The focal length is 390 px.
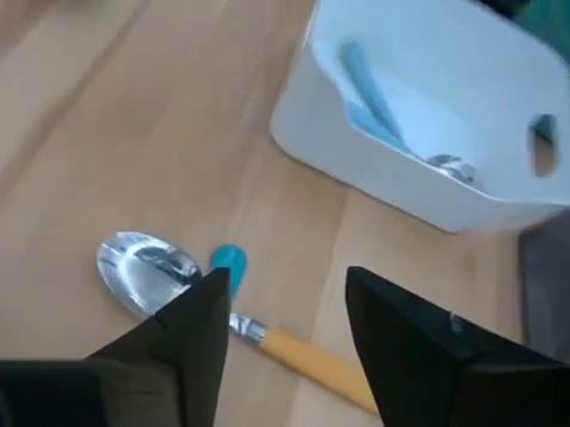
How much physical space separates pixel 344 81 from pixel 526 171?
14.8cm

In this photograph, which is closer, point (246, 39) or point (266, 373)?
point (266, 373)

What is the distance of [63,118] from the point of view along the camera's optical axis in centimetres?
21.3

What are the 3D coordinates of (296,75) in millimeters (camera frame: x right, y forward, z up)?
(6, 225, 81)

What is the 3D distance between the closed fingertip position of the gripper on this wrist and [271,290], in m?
0.123

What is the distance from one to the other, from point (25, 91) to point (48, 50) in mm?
34

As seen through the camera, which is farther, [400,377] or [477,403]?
[400,377]

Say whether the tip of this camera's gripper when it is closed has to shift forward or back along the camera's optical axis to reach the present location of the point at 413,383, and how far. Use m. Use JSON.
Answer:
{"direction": "back", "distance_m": 0.037}

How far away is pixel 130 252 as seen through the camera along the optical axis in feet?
0.590

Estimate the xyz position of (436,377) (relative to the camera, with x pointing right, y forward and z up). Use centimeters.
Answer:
(2.5, 6.5, -2.7)

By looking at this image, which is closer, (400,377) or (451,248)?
(400,377)

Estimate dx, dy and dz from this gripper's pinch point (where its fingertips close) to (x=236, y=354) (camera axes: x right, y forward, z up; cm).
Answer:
(-2.7, 9.7, -5.8)

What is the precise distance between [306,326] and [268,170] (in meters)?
0.104

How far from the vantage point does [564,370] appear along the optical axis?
0.043m

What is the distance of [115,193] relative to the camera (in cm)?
21.0

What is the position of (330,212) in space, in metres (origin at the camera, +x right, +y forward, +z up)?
(0.031, 0.268, 0.000)

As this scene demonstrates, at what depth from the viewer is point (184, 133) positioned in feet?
0.796

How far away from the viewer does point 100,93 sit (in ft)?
0.749

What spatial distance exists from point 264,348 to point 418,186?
0.467 ft

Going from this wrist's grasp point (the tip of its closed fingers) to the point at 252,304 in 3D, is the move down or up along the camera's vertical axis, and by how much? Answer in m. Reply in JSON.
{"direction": "down", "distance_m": 0.034}

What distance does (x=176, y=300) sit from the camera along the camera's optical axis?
0.261 ft

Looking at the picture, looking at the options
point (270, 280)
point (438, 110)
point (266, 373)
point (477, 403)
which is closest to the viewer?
point (477, 403)

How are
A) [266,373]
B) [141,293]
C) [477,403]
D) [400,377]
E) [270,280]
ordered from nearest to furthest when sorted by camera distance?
[477,403] → [400,377] → [141,293] → [266,373] → [270,280]

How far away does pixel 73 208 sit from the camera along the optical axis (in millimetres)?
197

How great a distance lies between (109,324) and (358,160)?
6.82 inches

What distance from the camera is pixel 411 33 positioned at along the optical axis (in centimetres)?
30.3

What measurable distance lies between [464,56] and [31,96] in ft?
1.012
